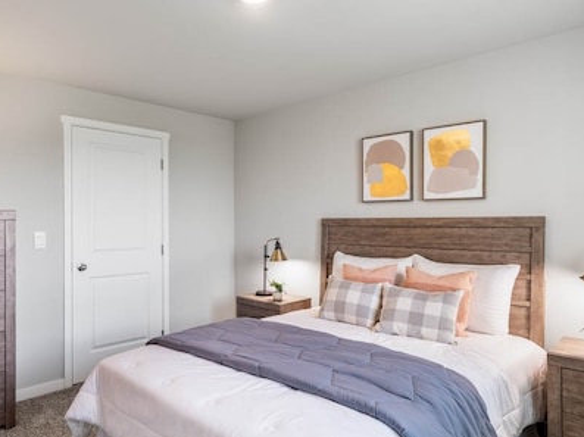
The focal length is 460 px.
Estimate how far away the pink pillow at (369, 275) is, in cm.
320.3
